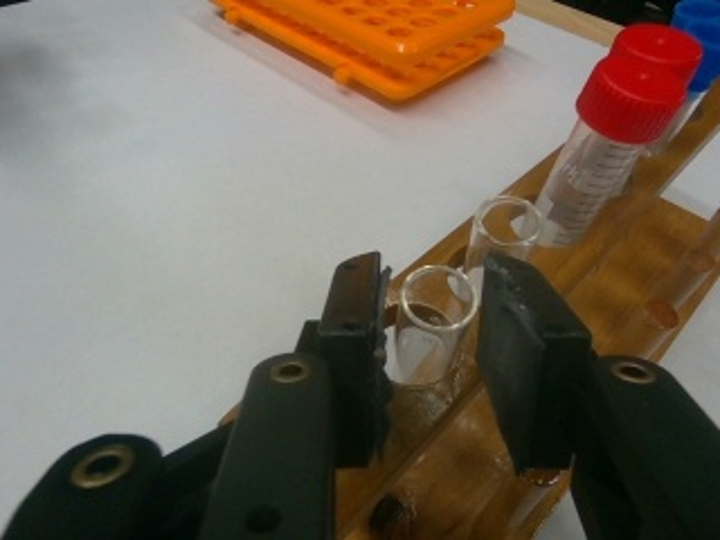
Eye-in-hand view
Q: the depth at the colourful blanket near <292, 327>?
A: This photo doesn't show any colourful blanket.
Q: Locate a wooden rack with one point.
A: <628, 253>
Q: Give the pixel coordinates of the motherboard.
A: I can't see the motherboard here.
